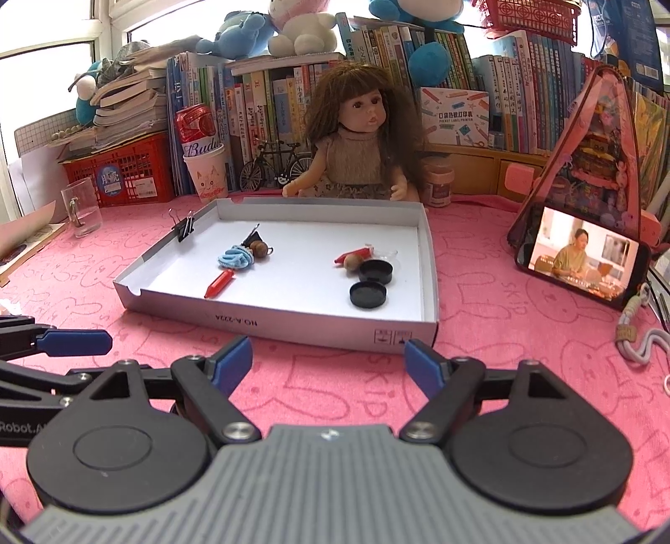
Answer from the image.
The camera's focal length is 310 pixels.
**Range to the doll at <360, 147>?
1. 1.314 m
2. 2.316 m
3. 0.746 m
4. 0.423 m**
4.

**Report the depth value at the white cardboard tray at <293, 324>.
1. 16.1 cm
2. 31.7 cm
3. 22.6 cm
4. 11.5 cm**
3.

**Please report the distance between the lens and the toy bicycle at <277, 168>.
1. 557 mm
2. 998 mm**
1.

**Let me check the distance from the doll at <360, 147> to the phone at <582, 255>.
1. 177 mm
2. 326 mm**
2.

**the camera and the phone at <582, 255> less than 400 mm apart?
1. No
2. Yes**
2.

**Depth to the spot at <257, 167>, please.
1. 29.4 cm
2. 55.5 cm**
2.

